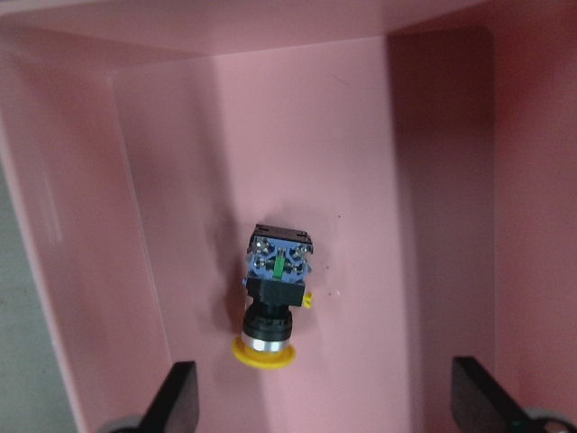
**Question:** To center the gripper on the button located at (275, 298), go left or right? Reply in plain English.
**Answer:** To reach the button located at (275, 298), the hand has to go left.

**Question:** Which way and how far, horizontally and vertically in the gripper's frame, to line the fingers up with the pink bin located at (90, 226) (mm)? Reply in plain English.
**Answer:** The in-plane displacement from the gripper axis to the pink bin located at (90, 226) amounts to 104 mm left and 50 mm up.

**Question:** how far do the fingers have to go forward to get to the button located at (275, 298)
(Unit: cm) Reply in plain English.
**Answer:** For the fingertips to be even with the button located at (275, 298), the arm must advance 7.4 cm.

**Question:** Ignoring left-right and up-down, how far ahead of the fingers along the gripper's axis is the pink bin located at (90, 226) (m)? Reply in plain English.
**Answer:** Along the gripper's pointing direction, the pink bin located at (90, 226) lies ahead of the fingertips by 0.036 m.

